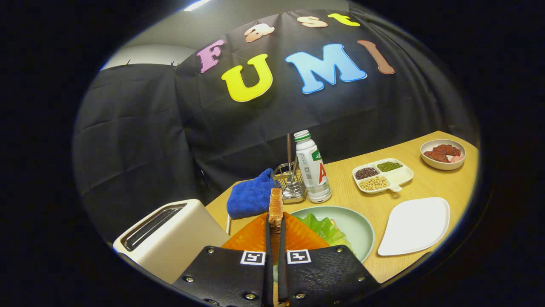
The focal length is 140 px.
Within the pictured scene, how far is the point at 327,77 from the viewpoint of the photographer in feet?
1.665

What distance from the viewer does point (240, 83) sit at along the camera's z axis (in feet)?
2.145

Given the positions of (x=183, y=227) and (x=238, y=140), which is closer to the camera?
(x=183, y=227)

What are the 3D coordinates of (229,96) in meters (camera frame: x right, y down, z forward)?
(-0.269, -0.409, 0.691)

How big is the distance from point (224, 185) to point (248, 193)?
0.576m

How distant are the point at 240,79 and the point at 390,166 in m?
0.829

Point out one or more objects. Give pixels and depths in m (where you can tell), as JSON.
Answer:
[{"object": "orange ridged mat", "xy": [251, 236], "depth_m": 0.089}, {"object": "cream toaster", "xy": [170, 236]}, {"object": "pale green plate", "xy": [359, 226], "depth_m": 0.177}, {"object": "divided bean dish", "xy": [382, 175], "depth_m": 0.289}, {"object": "bottle", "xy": [313, 168], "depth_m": 0.303}, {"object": "wire rack", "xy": [291, 183]}]

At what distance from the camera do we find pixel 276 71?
0.576 meters

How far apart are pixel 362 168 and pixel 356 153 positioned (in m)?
0.234

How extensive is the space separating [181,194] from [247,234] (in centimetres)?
88.0

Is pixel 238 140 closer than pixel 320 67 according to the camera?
No

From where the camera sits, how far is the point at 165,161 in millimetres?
672

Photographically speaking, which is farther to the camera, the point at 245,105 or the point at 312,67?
the point at 245,105

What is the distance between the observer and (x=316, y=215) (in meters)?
0.247

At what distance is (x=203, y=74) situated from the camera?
69.6cm

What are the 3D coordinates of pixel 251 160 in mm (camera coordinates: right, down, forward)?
(-138, 10, 759)

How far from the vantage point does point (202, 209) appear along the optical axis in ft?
0.524

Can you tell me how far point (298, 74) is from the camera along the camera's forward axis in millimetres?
551
